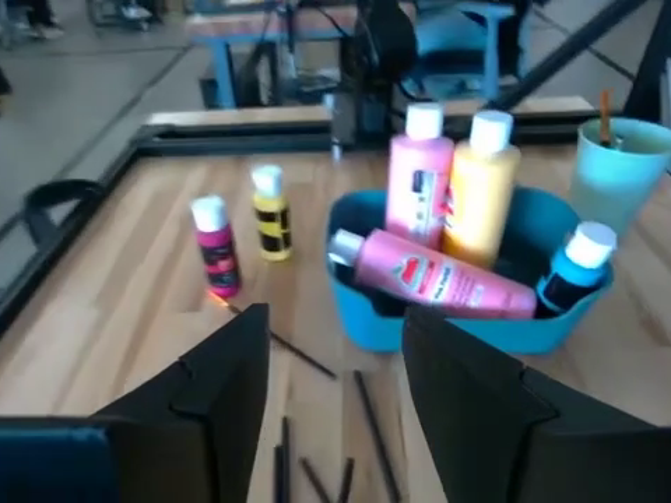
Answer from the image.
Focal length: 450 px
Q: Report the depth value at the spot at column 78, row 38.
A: approx. 480.5 centimeters
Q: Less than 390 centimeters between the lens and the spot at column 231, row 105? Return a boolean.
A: true
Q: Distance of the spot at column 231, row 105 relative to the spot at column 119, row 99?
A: approx. 218.4 centimeters
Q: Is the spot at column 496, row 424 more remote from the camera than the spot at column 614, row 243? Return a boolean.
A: false
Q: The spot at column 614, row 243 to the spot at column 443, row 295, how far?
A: approx. 11.8 centimeters
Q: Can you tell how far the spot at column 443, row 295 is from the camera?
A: approx. 35.5 centimeters
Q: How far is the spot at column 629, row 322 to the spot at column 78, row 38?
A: approx. 591.1 centimeters
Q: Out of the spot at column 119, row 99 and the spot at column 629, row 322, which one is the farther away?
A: the spot at column 119, row 99
